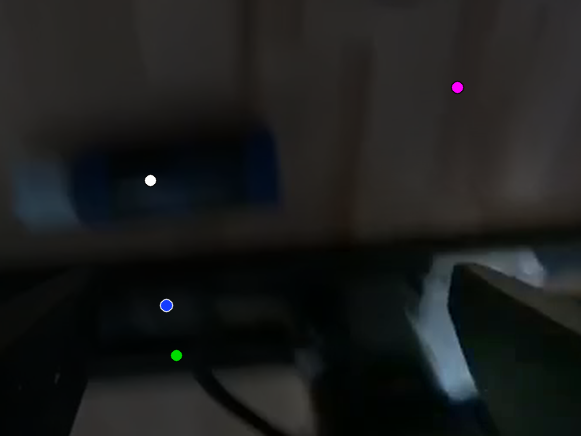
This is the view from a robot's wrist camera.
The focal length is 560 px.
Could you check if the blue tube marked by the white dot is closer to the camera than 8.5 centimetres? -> No.
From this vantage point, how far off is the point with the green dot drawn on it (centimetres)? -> 26.4
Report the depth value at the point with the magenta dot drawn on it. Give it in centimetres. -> 22.6
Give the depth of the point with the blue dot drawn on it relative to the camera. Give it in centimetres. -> 24.5
